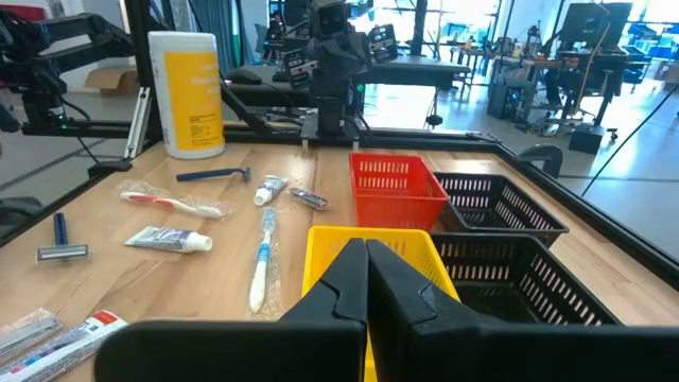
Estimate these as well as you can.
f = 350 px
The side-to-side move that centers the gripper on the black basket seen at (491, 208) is 20.9 cm to the right.
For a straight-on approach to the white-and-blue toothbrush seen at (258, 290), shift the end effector 8.6 cm to the left and 14.5 cm down.
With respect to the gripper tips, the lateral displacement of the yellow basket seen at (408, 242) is 5.8 cm to the right.
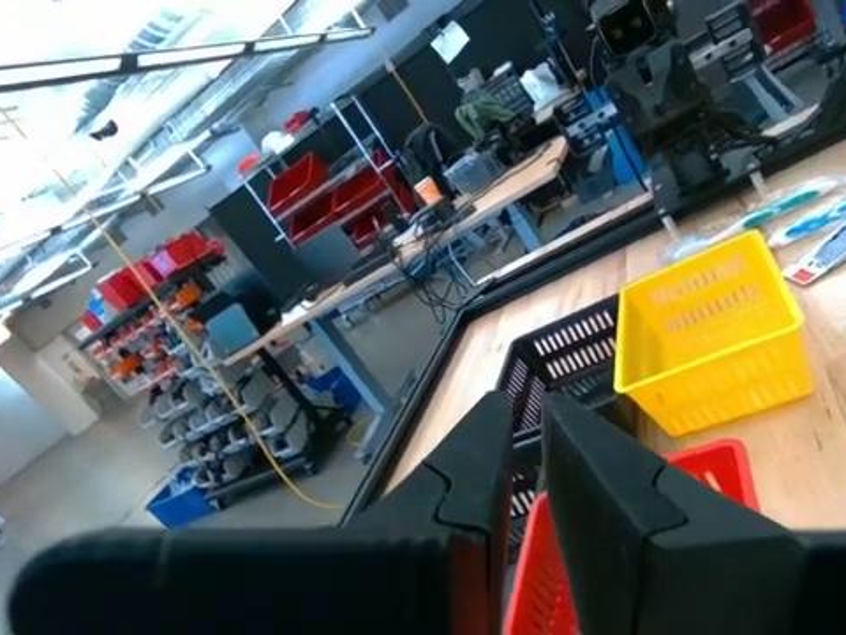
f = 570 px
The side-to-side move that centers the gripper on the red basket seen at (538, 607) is 1.9 cm to the right.
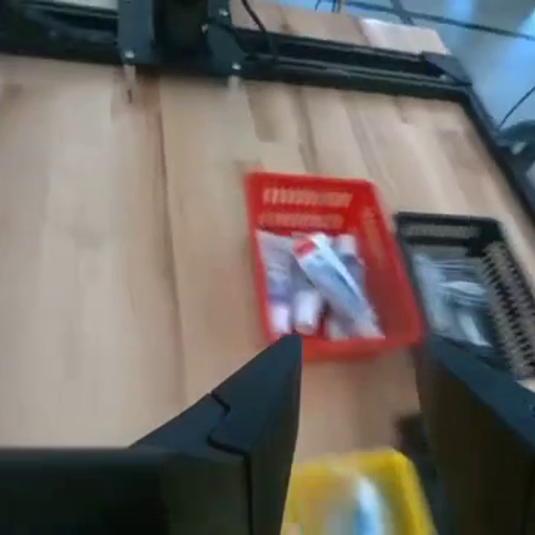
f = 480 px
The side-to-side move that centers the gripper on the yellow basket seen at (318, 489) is 1.4 cm to the left.
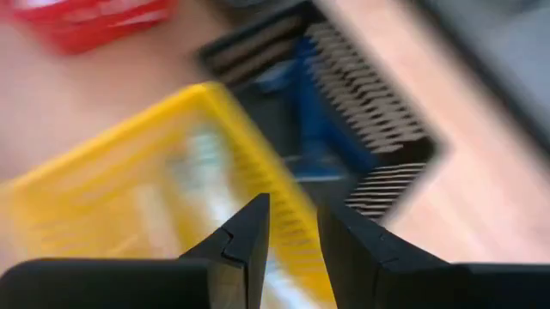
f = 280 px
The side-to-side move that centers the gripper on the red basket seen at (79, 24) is 13.3 cm to the left.
